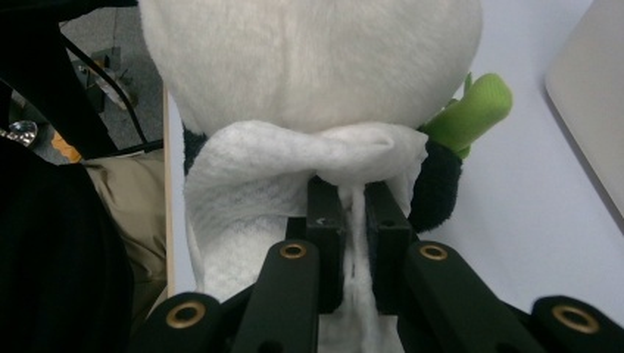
Q1. How far away from the viewer does the white wipe located at (295, 177) sit? Roughly is fine.
A1. 94 mm

Q2. Which is closer to the camera if you compare point (195, 175) and point (130, 239)?
A2. point (195, 175)

Q3. Point (96, 136) is how far from the camera? Roughly is fine.
A3. 511 mm

Q4. Which of point (306, 143) and point (84, 196) is at the front, depth-wise?
A4. point (306, 143)

Q5. How far does point (252, 241) lie from the point of view of this shot? Roughly is fine.
A5. 99 mm

Q6. From where this photo was taken, how far away is point (117, 222)? Roughly is fine.
A6. 348 mm

Q7. Checking: how far is point (306, 143) from the white wipe located at (295, 177)? Roughly is fine.
A7. 14 mm

